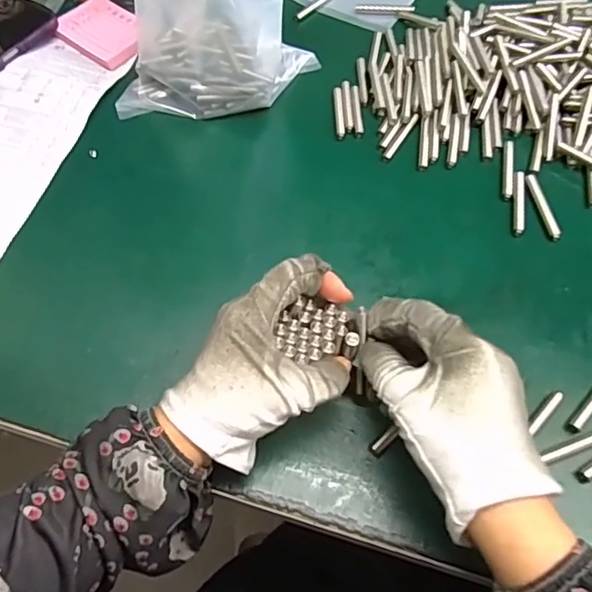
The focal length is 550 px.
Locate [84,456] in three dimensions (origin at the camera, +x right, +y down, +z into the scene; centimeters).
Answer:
(-10.9, 8.2, 28.6)

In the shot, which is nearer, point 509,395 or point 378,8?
point 509,395

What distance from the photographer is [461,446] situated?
0.263 m

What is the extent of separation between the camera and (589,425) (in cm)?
35.2

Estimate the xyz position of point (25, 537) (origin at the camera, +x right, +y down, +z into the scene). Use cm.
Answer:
(-12.7, 11.2, 26.2)

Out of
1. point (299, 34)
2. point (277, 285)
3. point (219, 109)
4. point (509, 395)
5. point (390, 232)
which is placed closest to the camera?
point (509, 395)

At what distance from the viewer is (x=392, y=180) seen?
45.1cm

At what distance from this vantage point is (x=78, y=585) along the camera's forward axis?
281mm

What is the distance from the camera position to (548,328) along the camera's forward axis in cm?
38.7

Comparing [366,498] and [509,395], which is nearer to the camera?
[509,395]

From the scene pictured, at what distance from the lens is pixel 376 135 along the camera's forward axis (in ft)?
1.536

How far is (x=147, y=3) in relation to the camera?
1.381 feet

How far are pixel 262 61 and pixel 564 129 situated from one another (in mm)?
261

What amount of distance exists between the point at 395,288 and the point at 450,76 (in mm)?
217

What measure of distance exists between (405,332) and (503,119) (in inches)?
10.42

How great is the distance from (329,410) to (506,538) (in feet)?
0.429

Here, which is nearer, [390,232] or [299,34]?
[390,232]

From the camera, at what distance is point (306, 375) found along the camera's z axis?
0.995 ft

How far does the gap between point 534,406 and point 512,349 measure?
0.129 ft

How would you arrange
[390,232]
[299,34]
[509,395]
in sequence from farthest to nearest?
[299,34]
[390,232]
[509,395]

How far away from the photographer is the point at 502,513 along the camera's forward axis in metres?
0.254

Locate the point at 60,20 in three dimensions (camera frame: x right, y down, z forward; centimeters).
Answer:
(-24.2, -28.4, 53.2)

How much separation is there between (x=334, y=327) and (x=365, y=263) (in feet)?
0.322
